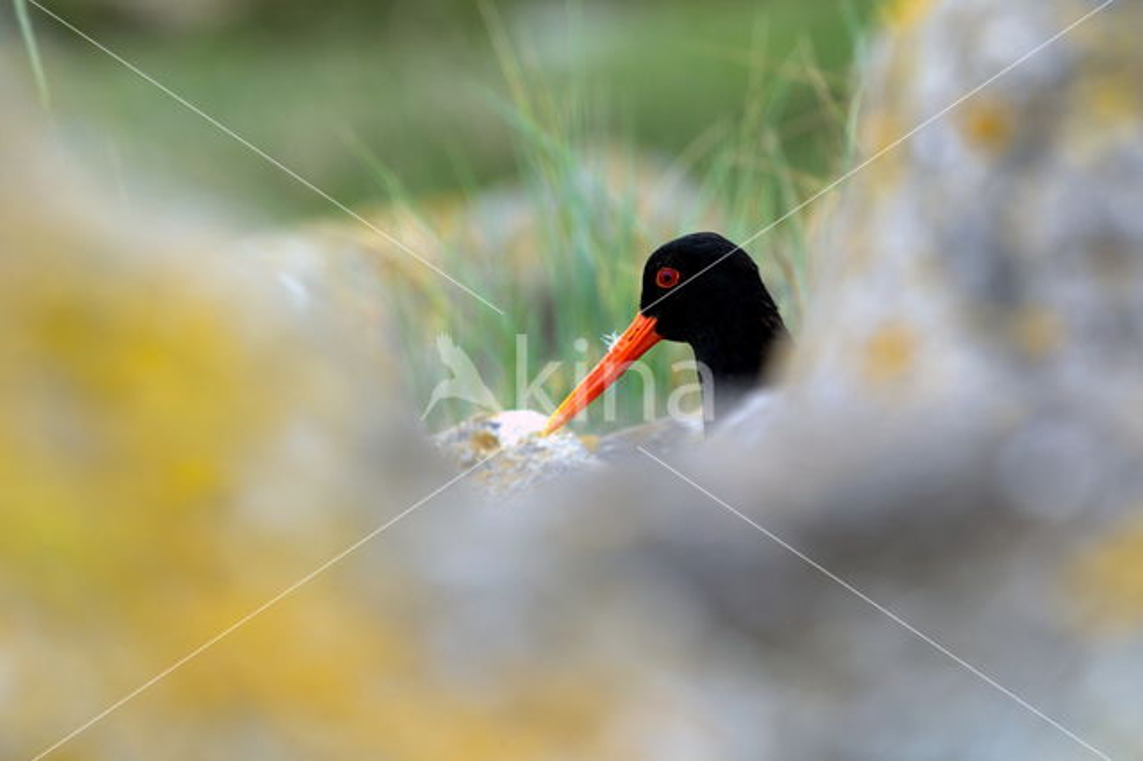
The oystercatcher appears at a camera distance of 117cm.
